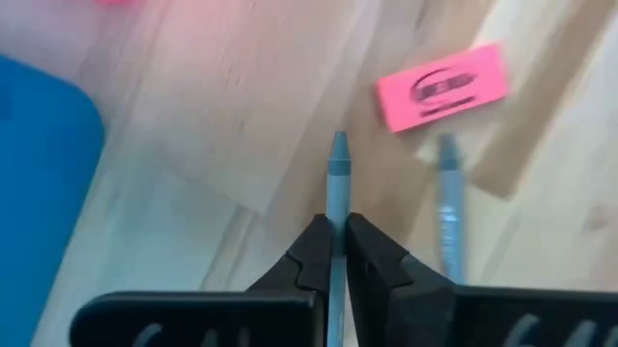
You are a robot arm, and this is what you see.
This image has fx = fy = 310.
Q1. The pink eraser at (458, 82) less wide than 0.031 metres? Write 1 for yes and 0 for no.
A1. 1

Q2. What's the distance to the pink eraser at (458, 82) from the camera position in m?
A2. ~0.116 metres.

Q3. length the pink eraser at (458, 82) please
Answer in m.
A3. ~0.048 metres.

